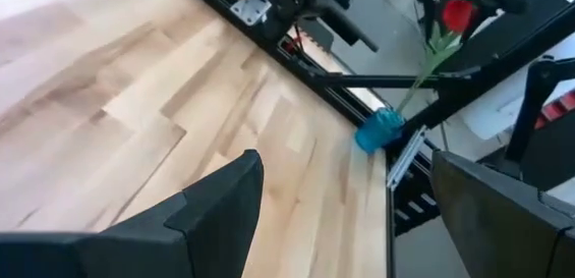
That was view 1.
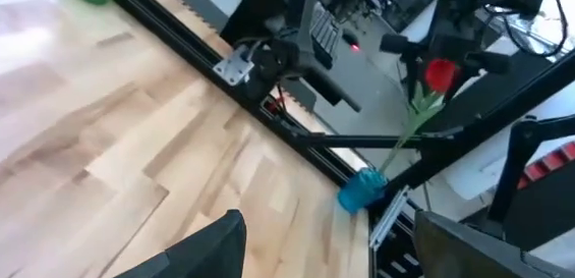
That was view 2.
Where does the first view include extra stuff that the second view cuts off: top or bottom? bottom
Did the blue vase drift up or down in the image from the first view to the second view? down
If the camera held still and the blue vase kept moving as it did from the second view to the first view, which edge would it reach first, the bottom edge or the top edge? the top edge
